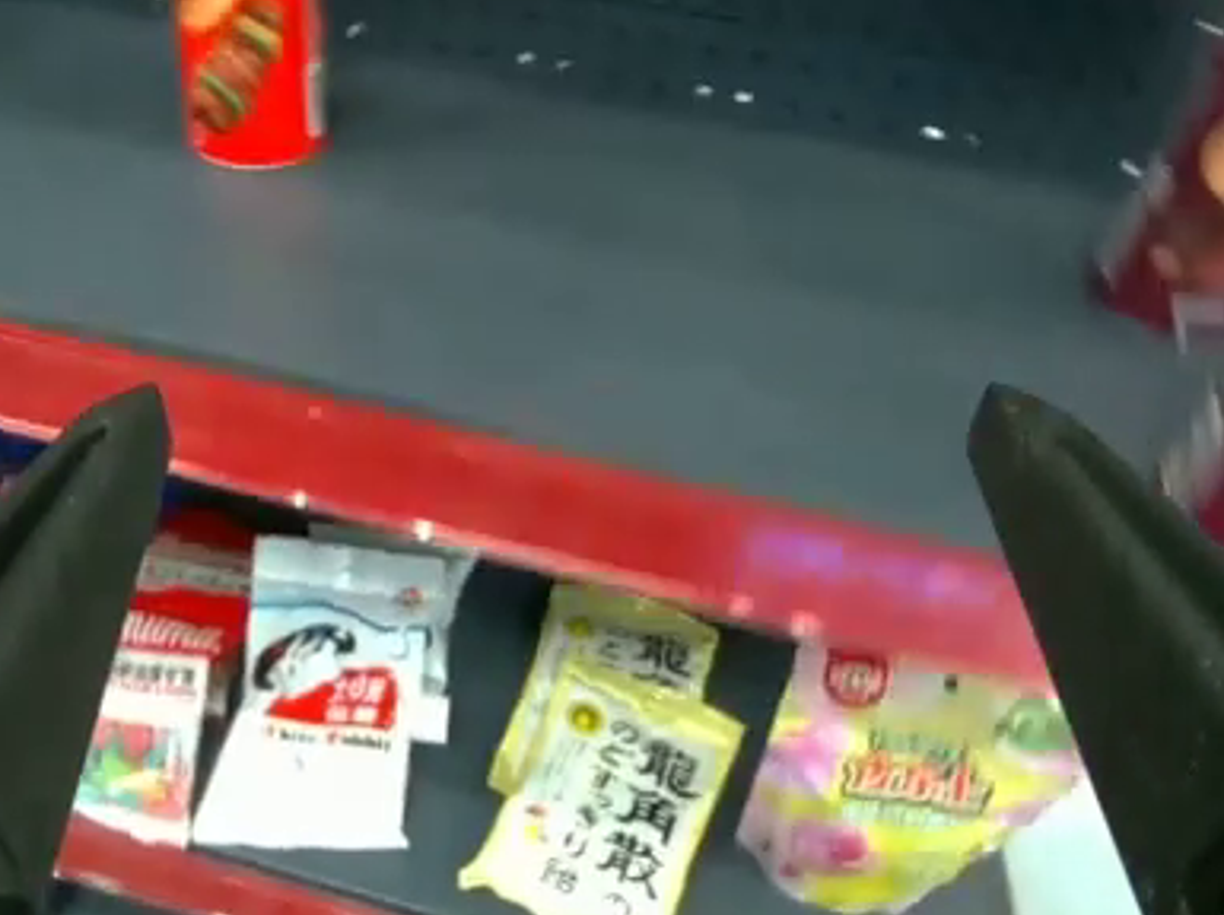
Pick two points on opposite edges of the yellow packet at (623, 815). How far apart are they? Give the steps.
Real size ≈ 11.9 cm
Edge pixels: (529, 769), (694, 850)
Size in the image = √((694 − 529)² + (850 − 769)²) = 184 px
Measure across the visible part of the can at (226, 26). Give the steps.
Real size ≈ 6.1 cm
Edge pixels: (176, 29), (319, 21)
Size in the image = √((319 − 176)² + (29 − 21)²) = 143 px
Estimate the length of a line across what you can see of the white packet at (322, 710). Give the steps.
Real size ≈ 21.4 cm
Edge pixels: (297, 847), (352, 547)
Size in the image = √((352 − 297)² + (847 − 547)²) = 305 px
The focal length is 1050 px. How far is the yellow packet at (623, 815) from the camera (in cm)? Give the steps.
Distance from the camera = focal length × real size ÷ size in the image = 1050 × 11.9 ÷ 184 = 67.9 cm
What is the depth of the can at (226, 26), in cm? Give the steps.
Distance from the camera = focal length × real size ÷ size in the image = 1050 × 6.1 ÷ 143 = 44.8 cm
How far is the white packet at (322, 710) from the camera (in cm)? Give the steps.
Distance from the camera = focal length × real size ÷ size in the image = 1050 × 21.4 ÷ 305 = 73.7 cm
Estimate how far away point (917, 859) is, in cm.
64.7
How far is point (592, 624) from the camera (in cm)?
80.0
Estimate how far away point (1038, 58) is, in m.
0.52
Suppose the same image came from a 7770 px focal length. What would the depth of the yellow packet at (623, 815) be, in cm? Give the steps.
Distance from the camera = focal length × real size ÷ size in the image = 7770 × 11.9 ÷ 184 = 502.5 cm
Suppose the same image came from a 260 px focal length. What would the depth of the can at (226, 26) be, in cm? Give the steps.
Distance from the camera = focal length × real size ÷ size in the image = 260 × 6.1 ÷ 143 = 11.1 cm
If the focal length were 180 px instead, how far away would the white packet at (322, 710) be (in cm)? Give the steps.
Distance from the camera = focal length × real size ÷ size in the image = 180 × 21.4 ÷ 305 = 12.6 cm
